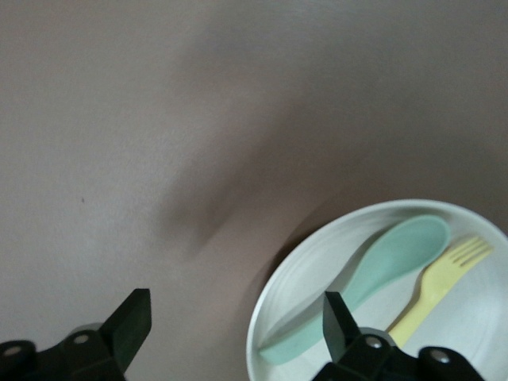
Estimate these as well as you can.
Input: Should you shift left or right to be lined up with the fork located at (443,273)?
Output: Should be right.
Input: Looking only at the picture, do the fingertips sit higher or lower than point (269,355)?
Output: In the picture, the fingertips appear higher than point (269,355).
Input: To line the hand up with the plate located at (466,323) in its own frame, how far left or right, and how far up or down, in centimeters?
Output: The sideways and vertical offset from the gripper's axis to the plate located at (466,323) is 17.0 cm to the right and 4.3 cm down.
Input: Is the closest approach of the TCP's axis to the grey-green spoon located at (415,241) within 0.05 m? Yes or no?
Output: no
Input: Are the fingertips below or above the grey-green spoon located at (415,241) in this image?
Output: The fingertips appear below the grey-green spoon located at (415,241) in the image.
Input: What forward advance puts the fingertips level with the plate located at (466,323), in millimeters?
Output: Close to 65 mm.
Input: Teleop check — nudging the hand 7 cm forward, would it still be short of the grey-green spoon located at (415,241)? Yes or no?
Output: no
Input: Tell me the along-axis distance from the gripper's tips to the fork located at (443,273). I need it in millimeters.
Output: Approx. 54 mm.
